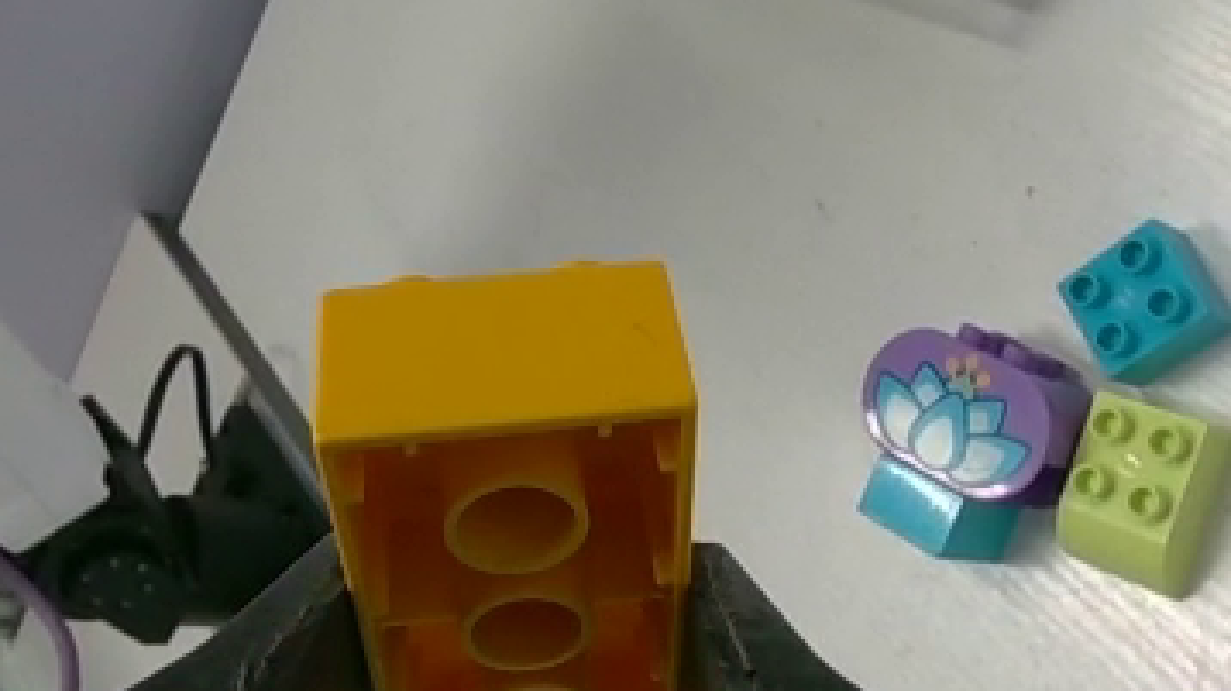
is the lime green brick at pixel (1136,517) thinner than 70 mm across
Yes

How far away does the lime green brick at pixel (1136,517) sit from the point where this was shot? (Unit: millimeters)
342 mm

